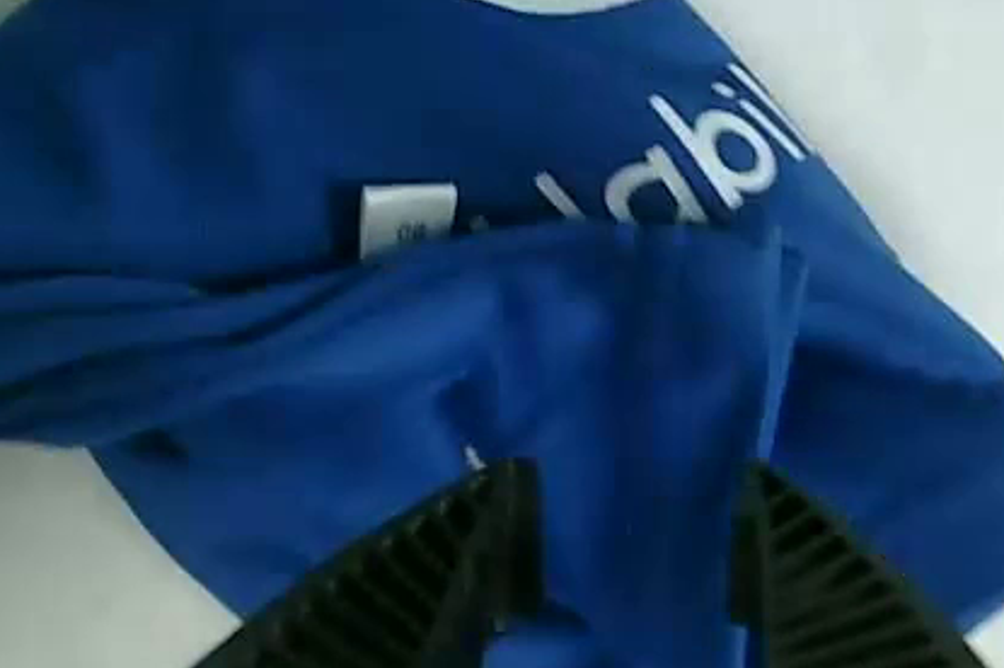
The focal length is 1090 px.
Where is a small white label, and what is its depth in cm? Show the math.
Position in the image: (395, 223)
Endpoints: (359, 221), (453, 221)
Size in pixels = 453 - 359 = 94 px
Real size: about 1.4 cm
Depth = focal length * real size / size in pixels = 1090 * 1.4 / 94 = 16.2 cm
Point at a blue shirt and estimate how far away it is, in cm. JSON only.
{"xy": [410, 52], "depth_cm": 16.3}
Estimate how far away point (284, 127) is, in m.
0.158
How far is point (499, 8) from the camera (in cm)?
16.6
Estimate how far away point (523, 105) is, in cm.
16.4
